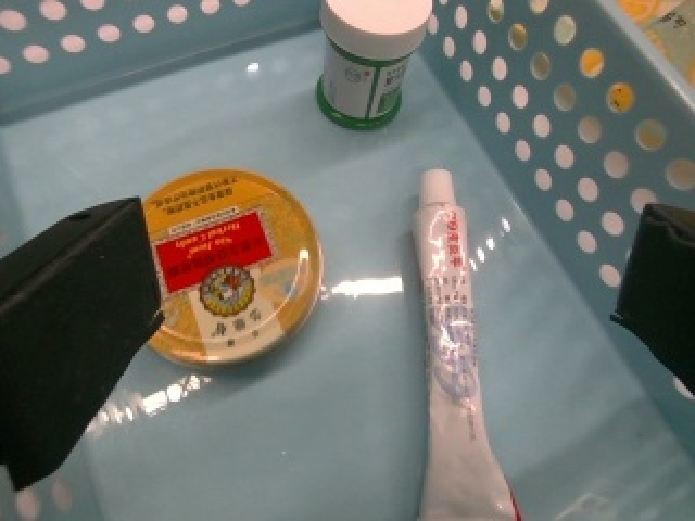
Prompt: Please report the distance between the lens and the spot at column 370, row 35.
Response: 16.3 cm

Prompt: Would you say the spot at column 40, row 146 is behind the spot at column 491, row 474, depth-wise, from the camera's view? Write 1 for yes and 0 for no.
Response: 1

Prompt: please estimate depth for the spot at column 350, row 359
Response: 17.5 cm

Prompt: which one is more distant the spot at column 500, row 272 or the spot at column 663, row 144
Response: the spot at column 500, row 272

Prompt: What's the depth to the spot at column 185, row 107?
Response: 21.0 cm

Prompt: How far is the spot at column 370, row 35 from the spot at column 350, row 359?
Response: 11.6 cm

